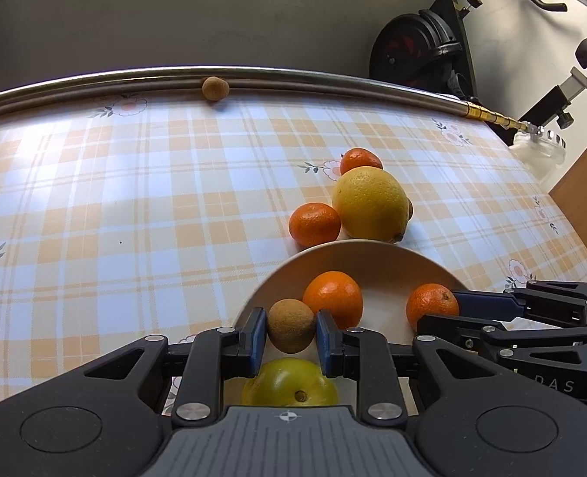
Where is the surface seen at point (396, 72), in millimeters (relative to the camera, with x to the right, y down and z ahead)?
(413, -662, 1139)

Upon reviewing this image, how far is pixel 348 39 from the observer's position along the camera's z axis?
1280 millimetres

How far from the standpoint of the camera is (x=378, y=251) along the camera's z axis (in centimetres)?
21.5

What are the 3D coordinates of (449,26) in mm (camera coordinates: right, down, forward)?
(556, -752, 878)

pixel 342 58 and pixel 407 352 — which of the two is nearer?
pixel 407 352

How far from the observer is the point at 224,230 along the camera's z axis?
22.6 cm

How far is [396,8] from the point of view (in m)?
1.175

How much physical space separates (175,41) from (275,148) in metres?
1.139

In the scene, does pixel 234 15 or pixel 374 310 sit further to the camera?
pixel 234 15

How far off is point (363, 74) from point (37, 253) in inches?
63.66

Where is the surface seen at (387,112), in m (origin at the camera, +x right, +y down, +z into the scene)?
(0.127, -0.169, 0.402)

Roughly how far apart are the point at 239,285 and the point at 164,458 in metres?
0.159

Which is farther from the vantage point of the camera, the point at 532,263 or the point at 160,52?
the point at 160,52

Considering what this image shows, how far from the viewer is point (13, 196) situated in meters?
0.192

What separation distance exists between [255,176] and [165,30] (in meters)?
1.163

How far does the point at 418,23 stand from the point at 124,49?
115.3 cm

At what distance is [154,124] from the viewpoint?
28.0 centimetres

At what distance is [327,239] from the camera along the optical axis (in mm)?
222

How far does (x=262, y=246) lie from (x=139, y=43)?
125.4cm

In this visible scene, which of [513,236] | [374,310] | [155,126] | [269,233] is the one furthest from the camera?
[513,236]

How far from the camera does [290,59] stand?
1.303 m

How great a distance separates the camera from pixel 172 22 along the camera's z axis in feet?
3.263

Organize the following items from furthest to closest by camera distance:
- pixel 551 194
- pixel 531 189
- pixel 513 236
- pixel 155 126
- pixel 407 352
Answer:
pixel 551 194 > pixel 531 189 > pixel 513 236 > pixel 155 126 > pixel 407 352
